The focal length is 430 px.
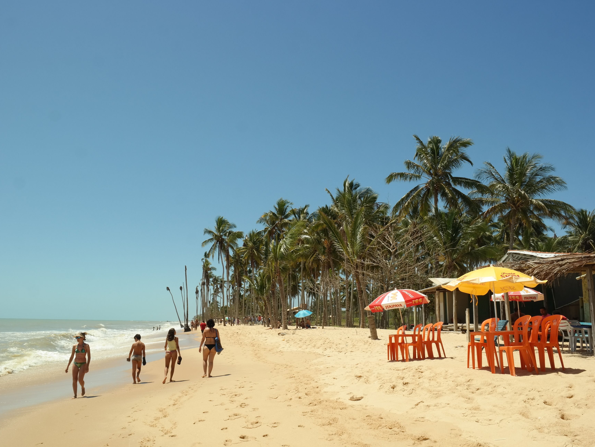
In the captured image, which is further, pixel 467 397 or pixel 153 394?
pixel 153 394

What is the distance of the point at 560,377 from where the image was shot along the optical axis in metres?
6.22

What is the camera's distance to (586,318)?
16071 millimetres

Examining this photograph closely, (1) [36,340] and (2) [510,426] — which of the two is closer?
(2) [510,426]

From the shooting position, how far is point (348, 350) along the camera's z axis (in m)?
13.1

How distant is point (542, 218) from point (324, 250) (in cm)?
1668

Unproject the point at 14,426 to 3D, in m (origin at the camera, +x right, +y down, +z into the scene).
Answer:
(-4.41, 3.17, 6.64)

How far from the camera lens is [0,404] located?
860 cm

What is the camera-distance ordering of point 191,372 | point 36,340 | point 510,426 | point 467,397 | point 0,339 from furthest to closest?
1. point 0,339
2. point 36,340
3. point 191,372
4. point 467,397
5. point 510,426

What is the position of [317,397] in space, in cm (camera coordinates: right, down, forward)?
(34, 287, 710)

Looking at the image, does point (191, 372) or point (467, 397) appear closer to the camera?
point (467, 397)

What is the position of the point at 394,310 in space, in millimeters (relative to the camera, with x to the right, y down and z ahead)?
(9746, 8747, 43315)

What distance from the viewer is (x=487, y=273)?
893cm

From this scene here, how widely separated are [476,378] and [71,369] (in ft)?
47.4

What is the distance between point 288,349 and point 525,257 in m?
8.77

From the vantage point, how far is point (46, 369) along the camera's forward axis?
15.0 metres

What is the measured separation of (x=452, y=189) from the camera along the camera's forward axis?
28149 mm

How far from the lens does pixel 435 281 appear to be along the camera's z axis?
19.1m

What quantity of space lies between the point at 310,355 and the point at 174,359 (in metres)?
4.62

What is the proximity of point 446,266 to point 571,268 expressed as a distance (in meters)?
19.0

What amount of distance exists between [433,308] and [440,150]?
14370 mm

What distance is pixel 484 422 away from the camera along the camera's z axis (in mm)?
5187

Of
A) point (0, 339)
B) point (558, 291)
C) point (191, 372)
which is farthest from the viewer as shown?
point (0, 339)
